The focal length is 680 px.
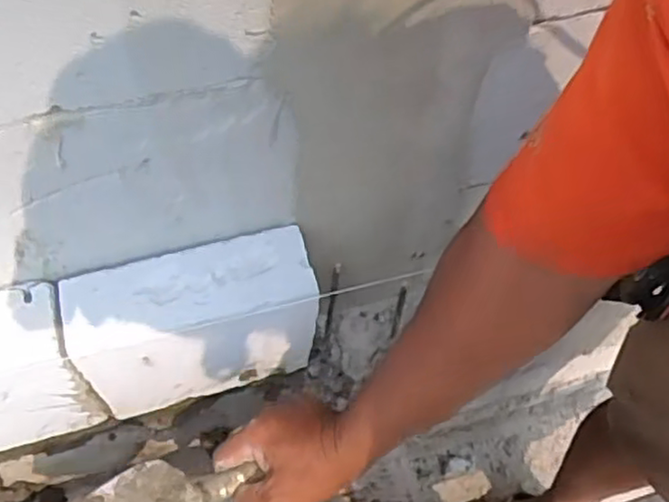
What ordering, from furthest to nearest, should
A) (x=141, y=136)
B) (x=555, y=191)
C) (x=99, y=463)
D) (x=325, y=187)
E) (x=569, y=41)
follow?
(x=99, y=463) → (x=325, y=187) → (x=569, y=41) → (x=141, y=136) → (x=555, y=191)

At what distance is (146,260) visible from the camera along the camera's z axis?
61.3cm

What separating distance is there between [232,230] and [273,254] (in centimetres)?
4.5

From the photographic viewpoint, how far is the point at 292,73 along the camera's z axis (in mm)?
492

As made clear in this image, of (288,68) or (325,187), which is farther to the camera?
(325,187)

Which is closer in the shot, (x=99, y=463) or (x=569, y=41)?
(x=569, y=41)

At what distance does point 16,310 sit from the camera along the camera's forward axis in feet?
1.932

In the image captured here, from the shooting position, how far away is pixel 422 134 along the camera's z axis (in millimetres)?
600

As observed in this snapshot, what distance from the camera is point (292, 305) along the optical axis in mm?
609

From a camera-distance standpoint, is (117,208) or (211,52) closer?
(211,52)

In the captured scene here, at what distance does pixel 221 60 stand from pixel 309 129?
11.1cm

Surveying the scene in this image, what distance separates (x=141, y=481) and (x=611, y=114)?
1.423 feet

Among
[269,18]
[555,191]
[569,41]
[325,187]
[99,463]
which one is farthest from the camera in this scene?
[99,463]

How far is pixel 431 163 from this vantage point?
25.03 inches

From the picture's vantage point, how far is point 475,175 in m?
0.671

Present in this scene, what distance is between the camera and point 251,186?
0.586 m

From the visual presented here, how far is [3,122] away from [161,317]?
0.210m

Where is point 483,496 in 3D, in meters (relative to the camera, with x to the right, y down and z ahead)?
(0.264, 0.434, 1.197)

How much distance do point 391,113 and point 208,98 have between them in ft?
0.523

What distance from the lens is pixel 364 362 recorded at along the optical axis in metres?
0.815

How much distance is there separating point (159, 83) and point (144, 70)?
15 mm

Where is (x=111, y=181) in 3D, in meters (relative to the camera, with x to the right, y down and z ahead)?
(-0.174, -0.055, 0.528)

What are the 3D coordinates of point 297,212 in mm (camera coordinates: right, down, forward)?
(-35, -36, 633)
